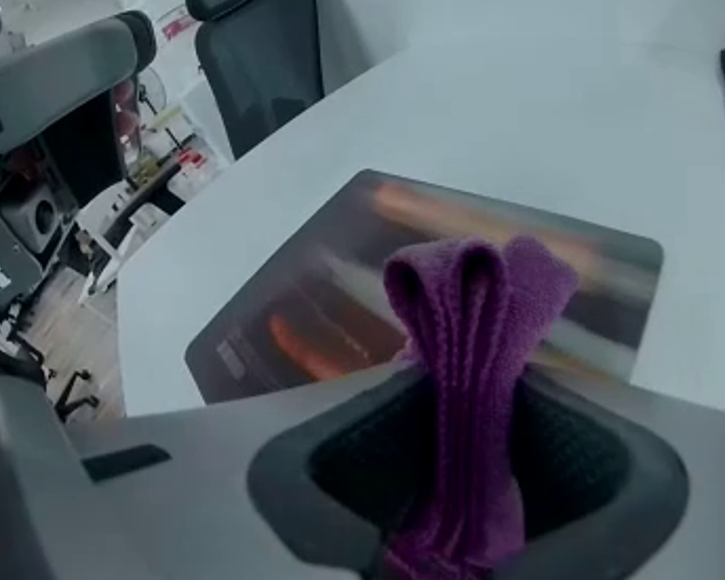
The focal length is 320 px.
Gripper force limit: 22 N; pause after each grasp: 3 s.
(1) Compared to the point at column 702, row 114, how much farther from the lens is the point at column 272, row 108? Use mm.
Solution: 665 millimetres
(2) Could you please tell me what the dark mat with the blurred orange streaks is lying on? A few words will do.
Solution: On the white table
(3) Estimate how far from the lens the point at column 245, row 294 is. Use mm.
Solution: 251 millimetres
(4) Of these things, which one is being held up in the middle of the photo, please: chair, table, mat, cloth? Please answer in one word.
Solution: Cloth
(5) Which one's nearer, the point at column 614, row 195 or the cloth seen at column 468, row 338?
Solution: The cloth seen at column 468, row 338
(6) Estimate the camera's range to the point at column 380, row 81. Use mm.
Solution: 424 millimetres
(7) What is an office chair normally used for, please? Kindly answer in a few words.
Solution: Sitting at a desk
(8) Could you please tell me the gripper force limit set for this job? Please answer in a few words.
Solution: 22 N
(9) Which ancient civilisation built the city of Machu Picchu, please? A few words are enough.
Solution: The Inca civilisation
